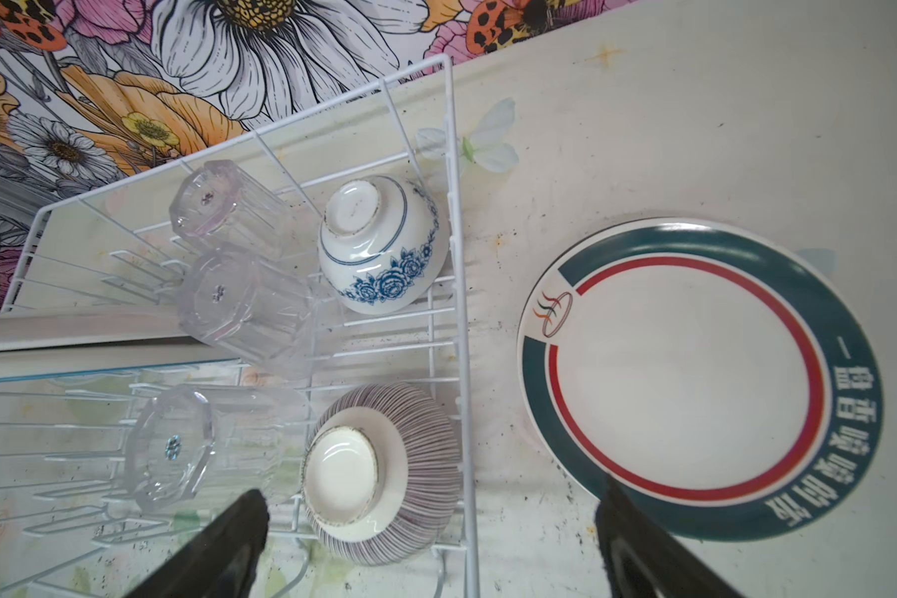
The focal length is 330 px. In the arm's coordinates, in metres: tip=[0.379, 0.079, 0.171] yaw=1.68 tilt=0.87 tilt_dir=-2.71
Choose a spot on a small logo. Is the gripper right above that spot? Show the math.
Small logo: at (554, 306)
Spot straight below the gripper: (506, 469)
Error right in the image ≈ 0.046 m
Error up in the image ≈ 0.105 m
Image right, in the arm's axes = (cos(yaw), sin(yaw)) = (cos(1.68), sin(1.68)) = (-0.109, 0.994)
Image up, in the arm's axes = (-sin(yaw), cos(yaw)) = (-0.994, -0.109)
Move = error right × image right + error up × image up = 0.046 × (-0.109, 0.994) + 0.105 × (-0.994, -0.109) = (-0.109, 0.034) m
Target = tip + move = (0.379, 0.079) + (-0.109, 0.034) = (0.270, 0.113) m
Distance to move = √((-0.109)² + 0.034²) = 0.114 m
Lined up (within 0.02 m)? 0.114 ≥ 0.02, so no
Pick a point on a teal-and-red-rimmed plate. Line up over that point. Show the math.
Teal-and-red-rimmed plate: at (700, 380)
Spot straight below the gripper: (506, 469)
Error right in the image ≈ 0.127 m
Error up in the image ≈ 0.051 m
Image right, in the arm's axes = (cos(yaw), sin(yaw)) = (cos(1.68), sin(1.68)) = (-0.109, 0.994)
Image up, in the arm's axes = (-sin(yaw), cos(yaw)) = (-0.994, -0.109)
Move = error right × image right + error up × image up = 0.127 × (-0.109, 0.994) + 0.051 × (-0.994, -0.109) = (-0.065, 0.121) m
Target = tip + move = (0.379, 0.079) + (-0.065, 0.121) = (0.314, 0.200) m
Distance to move = √((-0.065)² + 0.121²) = 0.137 m
Lined up already (within 0.02 m)? 0.137 ≥ 0.02, so no
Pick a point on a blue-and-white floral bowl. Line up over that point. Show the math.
Blue-and-white floral bowl: at (385, 231)
Spot straight below the gripper: (506, 469)
Error right in the image ≈ -0.059 m
Error up in the image ≈ 0.146 m
Image right, in the arm's axes = (cos(yaw), sin(yaw)) = (cos(1.68), sin(1.68)) = (-0.109, 0.994)
Image up, in the arm's axes = (-sin(yaw), cos(yaw)) = (-0.994, -0.109)
Move = error right × image right + error up × image up = -0.059 × (-0.109, 0.994) + 0.146 × (-0.994, -0.109) = (-0.139, -0.075) m
Target = tip + move = (0.379, 0.079) + (-0.139, -0.075) = (0.240, 0.004) m
Distance to move = √((-0.139)² + (-0.075)²) = 0.158 m
Lined up already (within 0.02 m)? 0.158 ≥ 0.02, so no
